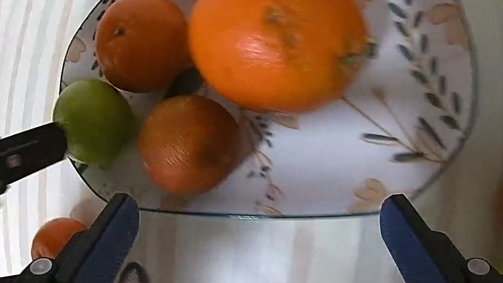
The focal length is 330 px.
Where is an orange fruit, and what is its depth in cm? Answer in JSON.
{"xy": [276, 30], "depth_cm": 12.1}
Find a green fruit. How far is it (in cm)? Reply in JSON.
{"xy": [96, 119], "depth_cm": 17.2}
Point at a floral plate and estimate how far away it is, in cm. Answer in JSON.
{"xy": [403, 119], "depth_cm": 17.1}
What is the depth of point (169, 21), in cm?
18.0
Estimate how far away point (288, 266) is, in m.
0.19
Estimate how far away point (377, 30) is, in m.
0.18
